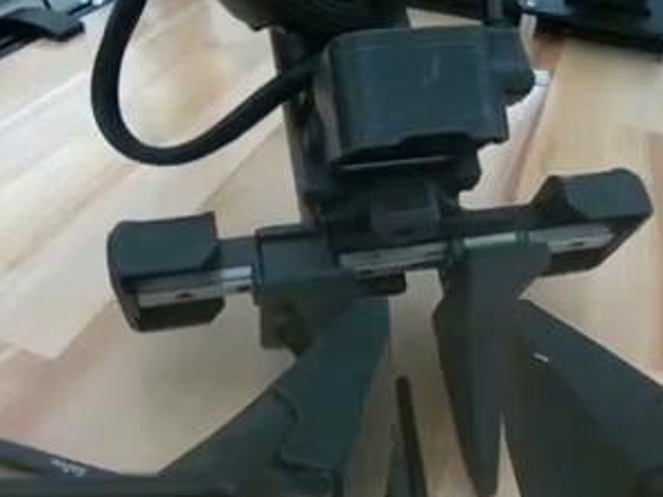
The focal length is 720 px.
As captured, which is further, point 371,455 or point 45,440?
point 45,440

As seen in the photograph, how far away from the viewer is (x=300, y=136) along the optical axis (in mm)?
246

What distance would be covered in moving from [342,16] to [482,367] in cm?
12.1

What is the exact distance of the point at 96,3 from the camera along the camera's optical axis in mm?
532

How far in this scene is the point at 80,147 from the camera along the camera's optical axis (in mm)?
381

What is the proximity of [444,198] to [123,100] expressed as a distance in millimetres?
252

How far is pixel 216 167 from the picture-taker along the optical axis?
1.212 ft

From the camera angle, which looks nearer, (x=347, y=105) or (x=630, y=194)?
(x=347, y=105)

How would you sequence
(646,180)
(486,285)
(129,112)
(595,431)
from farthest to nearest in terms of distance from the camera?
(129,112) → (646,180) → (486,285) → (595,431)

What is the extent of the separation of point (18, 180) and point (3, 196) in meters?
0.01

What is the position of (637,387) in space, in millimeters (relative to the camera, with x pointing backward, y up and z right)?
(-74, -14, 32)

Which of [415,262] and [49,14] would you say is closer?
[415,262]

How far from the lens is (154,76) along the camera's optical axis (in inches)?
17.59

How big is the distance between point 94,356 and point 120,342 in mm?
10

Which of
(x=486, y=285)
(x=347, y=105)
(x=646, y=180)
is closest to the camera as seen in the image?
(x=347, y=105)

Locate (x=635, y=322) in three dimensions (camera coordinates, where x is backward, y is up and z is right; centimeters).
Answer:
(-28.8, -3.0, 12.4)

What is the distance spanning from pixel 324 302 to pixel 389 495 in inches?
2.48

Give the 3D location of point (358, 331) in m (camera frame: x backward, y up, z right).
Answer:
(-0.093, -0.010, 0.004)

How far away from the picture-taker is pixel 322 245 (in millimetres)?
232

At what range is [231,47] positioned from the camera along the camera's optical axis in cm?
48.8

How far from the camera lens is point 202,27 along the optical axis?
0.51 m

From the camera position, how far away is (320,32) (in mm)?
226

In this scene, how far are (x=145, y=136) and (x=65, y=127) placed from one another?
4.5 centimetres
